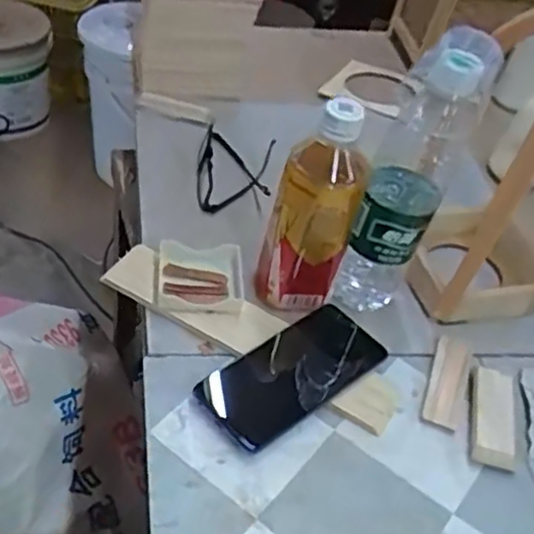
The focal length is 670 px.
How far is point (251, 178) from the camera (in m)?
0.723
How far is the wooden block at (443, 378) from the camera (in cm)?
57.6
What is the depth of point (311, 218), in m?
0.533
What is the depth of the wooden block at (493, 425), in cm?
55.1
